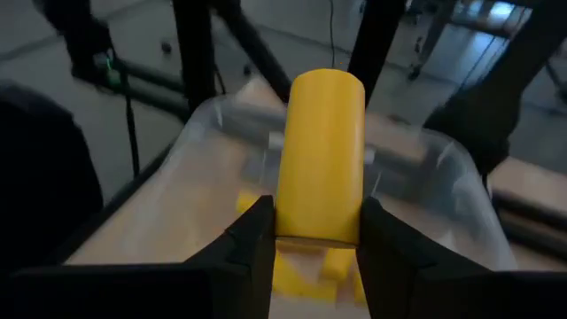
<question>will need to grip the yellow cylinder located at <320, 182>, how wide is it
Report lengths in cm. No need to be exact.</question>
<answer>3 centimeters</answer>
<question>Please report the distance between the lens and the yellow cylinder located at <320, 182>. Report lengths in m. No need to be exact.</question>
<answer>0.09 meters</answer>
